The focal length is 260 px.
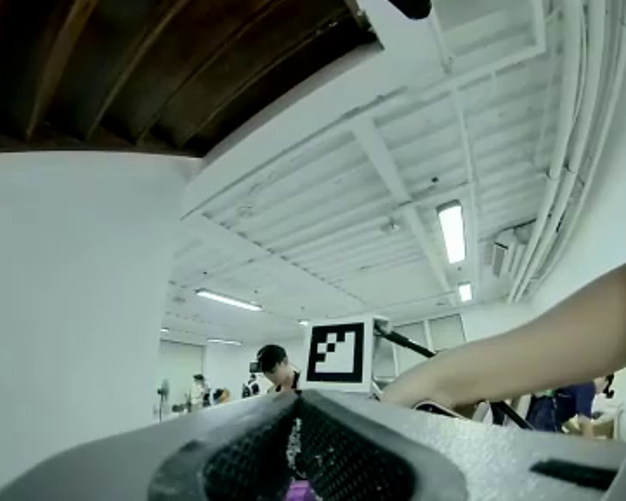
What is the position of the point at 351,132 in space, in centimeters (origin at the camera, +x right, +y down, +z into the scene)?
(26.5, -80.3, 170.6)

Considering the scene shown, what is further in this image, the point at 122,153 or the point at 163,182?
the point at 163,182

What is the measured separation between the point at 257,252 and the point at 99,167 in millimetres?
2050

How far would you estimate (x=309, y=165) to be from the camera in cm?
194.4

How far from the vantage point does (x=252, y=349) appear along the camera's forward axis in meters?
5.22

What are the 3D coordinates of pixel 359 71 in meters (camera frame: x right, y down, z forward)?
(0.228, -0.835, 1.099)

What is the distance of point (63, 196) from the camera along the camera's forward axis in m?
0.85

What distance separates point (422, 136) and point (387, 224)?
2.392ft

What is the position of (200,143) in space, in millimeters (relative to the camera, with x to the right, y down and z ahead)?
(-738, -725, 1585)

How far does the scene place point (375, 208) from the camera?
2477 millimetres

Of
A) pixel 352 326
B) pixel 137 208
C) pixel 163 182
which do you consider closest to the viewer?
pixel 352 326

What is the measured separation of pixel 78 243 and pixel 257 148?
1062 mm

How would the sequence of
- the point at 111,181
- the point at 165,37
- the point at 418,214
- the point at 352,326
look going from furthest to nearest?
1. the point at 418,214
2. the point at 111,181
3. the point at 165,37
4. the point at 352,326

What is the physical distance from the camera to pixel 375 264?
11.738ft

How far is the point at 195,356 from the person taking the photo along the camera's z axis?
214.15 inches

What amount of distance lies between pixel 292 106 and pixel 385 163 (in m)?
0.81

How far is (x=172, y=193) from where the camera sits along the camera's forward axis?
1.46 meters

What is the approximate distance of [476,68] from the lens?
1.00m

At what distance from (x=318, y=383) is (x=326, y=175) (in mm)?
1991

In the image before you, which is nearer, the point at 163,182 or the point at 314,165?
the point at 163,182

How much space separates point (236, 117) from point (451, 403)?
1.67 meters

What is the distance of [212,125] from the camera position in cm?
148.1

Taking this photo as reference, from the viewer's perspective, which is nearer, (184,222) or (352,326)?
(352,326)
